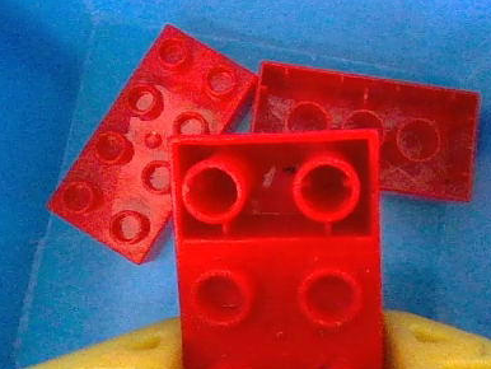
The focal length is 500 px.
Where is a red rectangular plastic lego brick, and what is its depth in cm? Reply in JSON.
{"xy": [185, 89], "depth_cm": 14.3}
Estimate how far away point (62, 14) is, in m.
0.142
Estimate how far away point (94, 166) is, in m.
0.140
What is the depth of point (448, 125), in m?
0.145
